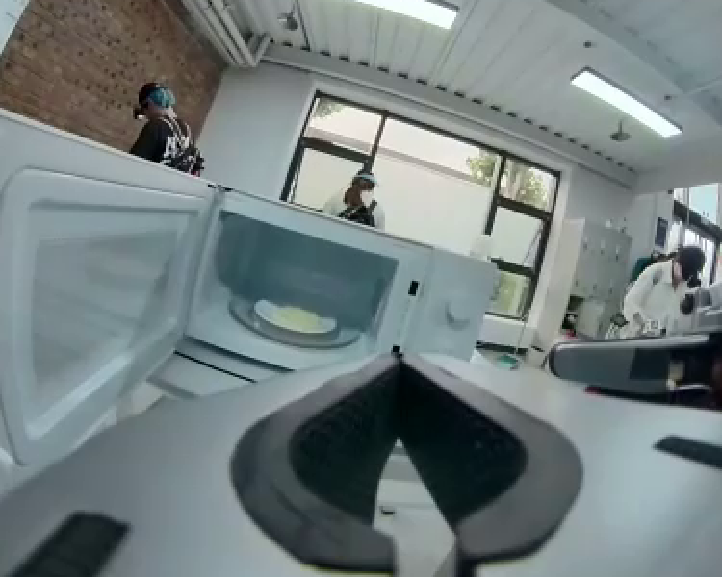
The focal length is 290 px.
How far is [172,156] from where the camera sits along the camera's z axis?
136.8 centimetres

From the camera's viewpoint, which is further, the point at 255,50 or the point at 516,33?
the point at 255,50

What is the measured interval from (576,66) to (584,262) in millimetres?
1980

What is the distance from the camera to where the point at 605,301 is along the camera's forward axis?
2.651 m

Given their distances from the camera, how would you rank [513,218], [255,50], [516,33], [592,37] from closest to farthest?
[592,37] → [516,33] → [255,50] → [513,218]

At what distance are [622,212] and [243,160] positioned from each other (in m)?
4.927

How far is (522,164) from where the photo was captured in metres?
3.035

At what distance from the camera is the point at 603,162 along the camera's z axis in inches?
108.90

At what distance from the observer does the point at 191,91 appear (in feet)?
7.520

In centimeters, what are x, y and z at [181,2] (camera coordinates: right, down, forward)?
(-165.8, -228.0, 152.3)

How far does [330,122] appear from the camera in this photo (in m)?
2.978

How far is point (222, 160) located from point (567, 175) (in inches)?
164.35

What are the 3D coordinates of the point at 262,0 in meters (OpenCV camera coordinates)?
(-1.017, -2.548, 1.790)

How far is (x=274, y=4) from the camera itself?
5.981ft

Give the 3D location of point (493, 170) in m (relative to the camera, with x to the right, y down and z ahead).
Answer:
(1.621, -1.397, 3.079)

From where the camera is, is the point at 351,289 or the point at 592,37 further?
the point at 592,37

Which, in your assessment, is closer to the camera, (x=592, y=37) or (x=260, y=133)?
(x=592, y=37)

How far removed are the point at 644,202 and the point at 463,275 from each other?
15.576 ft

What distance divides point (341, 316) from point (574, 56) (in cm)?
258.5

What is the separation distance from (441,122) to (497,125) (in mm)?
656

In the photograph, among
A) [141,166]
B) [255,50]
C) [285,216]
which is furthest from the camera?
[255,50]

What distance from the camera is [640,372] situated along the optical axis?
130 millimetres

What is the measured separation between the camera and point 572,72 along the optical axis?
1.584m
